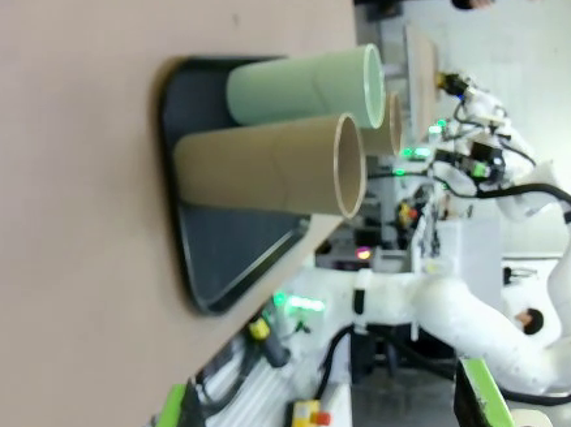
<question>Is the taupe cup at (x=299, y=167) too wide for the fingers, given they open to 0.2 meters?</question>
<answer>no</answer>
<question>which way does the mint cup at (x=290, y=89) move in the image to get to the black tray at (x=230, y=247), up or down?</question>
<answer>down</answer>
<question>To drag the black tray at (x=230, y=247) across to the taupe cup at (x=299, y=167), does it go up or down in the image?</question>
<answer>up</answer>
